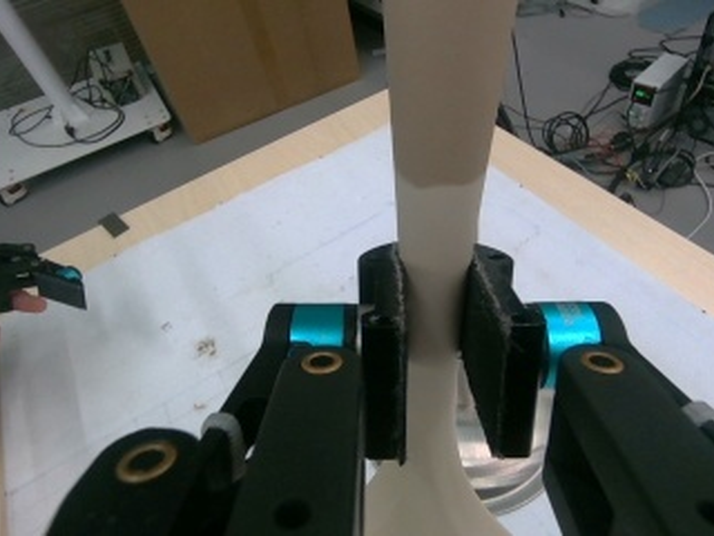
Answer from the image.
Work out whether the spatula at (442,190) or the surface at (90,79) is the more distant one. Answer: Given the spatula at (442,190) and the surface at (90,79), the farther one from the lens is the surface at (90,79).
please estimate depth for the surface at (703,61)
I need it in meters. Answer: Along the camera's viewing axis, the surface at (703,61) is 1.307 meters out.
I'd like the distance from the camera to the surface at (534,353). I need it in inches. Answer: From where the picture was taken, the surface at (534,353) is about 2.9 inches away.
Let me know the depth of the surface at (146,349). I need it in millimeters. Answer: The camera is separated from the surface at (146,349) by 434 millimeters.
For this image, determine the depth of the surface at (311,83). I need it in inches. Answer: From the viewpoint of this photo, the surface at (311,83) is 77.3 inches away.
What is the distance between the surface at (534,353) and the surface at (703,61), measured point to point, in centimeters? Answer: The distance separating the surface at (534,353) and the surface at (703,61) is roughly 166.6 centimeters.
